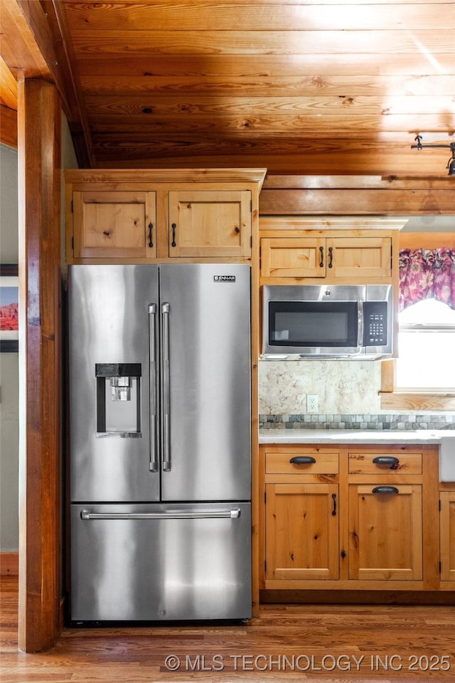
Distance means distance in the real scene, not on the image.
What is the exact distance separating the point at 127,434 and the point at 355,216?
6.75 feet

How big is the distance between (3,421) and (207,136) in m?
2.26

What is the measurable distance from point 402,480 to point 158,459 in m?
1.36

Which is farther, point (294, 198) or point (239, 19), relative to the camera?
point (294, 198)

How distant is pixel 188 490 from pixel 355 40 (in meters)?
2.39

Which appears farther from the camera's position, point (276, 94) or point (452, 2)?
point (276, 94)

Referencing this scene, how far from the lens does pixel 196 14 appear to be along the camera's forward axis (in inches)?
104

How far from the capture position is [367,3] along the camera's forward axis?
257cm

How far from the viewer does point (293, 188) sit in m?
3.63

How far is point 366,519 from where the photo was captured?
123 inches

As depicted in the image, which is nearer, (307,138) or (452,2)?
(452,2)

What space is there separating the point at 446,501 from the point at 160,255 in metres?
2.06

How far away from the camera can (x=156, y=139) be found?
3.45 meters

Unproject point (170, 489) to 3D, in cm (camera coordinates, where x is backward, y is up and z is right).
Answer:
(-285, -75, -29)

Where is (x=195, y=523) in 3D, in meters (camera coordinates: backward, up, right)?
(-2.84, -0.92, -0.16)

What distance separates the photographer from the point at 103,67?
9.64 feet

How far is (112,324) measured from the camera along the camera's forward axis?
2.87 metres

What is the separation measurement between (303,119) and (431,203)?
3.47ft

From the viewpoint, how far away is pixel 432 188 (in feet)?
12.1

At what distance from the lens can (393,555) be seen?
3.10 metres

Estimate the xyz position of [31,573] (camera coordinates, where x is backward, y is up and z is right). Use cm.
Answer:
(-258, -106, -90)
